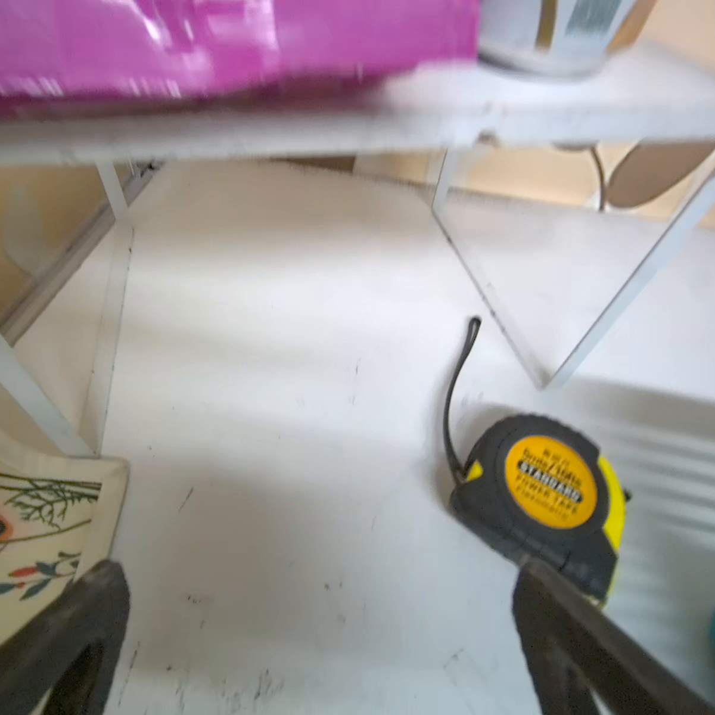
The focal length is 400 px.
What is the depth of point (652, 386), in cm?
26.8
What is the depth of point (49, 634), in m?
0.07
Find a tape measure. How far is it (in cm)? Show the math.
Location: (540, 497)
Opposite edges: (466, 525), (572, 428)
Size in pixels = √((572 − 466)² + (525 − 428)²) = 144 px
Actual size ≈ 7.2 cm
Depth = focal length × actual size / size in pixels = 400 × 7.2 / 144 = 20.0 cm
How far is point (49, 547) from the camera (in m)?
0.18
